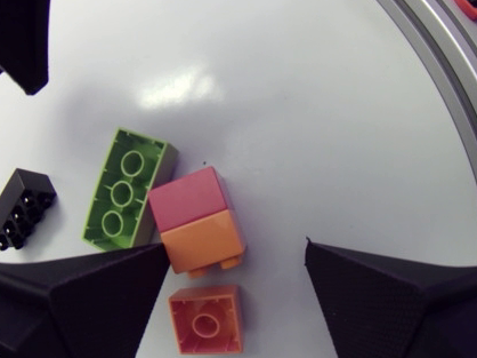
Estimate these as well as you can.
To move the green brick at (x=126, y=185) to the centre of the picture, should it be slid left or right?

right

To drag a selection box from the center of the green brick at (x=126, y=185) to the center of the orange-red brick at (x=205, y=318) in top-origin pixel coordinates, would the y displacement be negative or positive?

positive

If this photo were placed immediately to the left of another photo, would the black brick at (x=18, y=208) be closer to the join than to this photo's outer edge?

no

If a scanner swept across the photo starting from its right edge, which would it reach first, the orange-red brick at (x=205, y=318) or the green brick at (x=126, y=185)?

the orange-red brick

